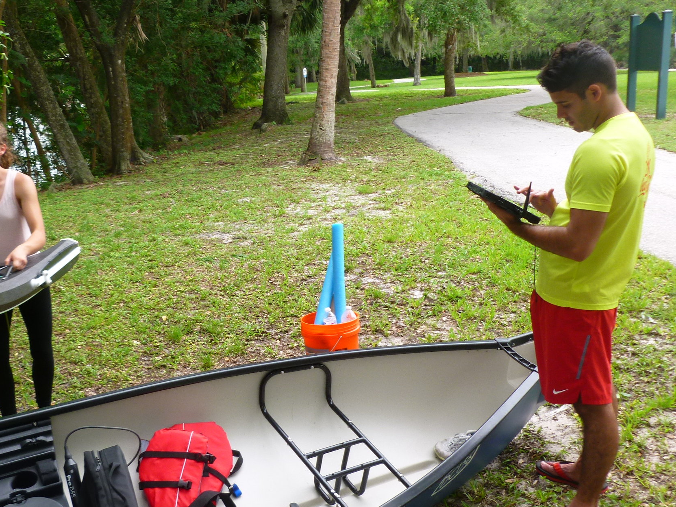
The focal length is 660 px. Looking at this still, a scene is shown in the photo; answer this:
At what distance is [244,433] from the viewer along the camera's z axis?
3504 millimetres

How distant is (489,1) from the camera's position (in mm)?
22258

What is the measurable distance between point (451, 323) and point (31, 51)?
10.9 meters

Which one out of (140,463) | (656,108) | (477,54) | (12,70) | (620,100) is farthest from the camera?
(477,54)

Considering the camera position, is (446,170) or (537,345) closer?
(537,345)

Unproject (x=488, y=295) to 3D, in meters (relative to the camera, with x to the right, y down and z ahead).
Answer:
(1.32, 0.38, 5.93)

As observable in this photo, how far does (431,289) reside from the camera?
6.17 m

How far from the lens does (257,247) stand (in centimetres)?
773

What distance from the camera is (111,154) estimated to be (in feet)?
49.1

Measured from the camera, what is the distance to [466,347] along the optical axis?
379cm

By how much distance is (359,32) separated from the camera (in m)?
36.5

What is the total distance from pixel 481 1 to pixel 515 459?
47.8 ft

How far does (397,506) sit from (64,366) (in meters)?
3.37

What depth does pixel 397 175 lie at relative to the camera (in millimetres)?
11206

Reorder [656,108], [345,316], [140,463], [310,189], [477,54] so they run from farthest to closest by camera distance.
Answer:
1. [477,54]
2. [656,108]
3. [310,189]
4. [345,316]
5. [140,463]

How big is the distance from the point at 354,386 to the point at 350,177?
313 inches

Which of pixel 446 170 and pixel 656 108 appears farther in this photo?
pixel 656 108

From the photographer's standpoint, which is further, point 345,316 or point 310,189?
point 310,189

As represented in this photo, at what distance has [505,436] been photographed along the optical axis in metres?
3.19

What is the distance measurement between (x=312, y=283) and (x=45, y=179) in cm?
1048

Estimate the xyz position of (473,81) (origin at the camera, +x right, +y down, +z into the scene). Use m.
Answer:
(8.26, -10.55, 41.94)

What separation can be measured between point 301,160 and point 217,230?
16.2 ft

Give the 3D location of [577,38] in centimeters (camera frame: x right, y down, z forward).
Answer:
(1163, -1050, 3380)
